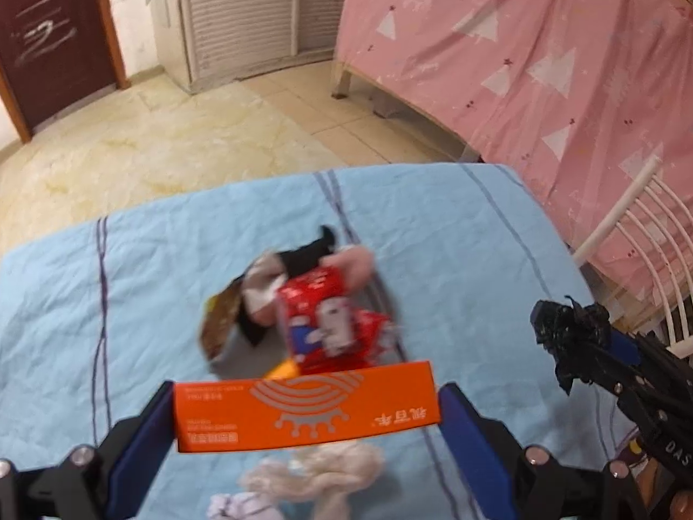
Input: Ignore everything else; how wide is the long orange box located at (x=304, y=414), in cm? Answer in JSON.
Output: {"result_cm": 2.2}
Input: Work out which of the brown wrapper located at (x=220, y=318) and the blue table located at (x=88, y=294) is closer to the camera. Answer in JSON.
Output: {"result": "brown wrapper"}
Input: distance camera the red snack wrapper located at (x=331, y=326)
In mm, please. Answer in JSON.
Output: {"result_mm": 173}
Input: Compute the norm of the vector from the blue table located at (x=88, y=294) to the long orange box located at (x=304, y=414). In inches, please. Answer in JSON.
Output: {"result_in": 8.2}
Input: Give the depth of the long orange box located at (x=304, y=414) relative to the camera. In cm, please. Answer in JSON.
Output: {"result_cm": 10.2}
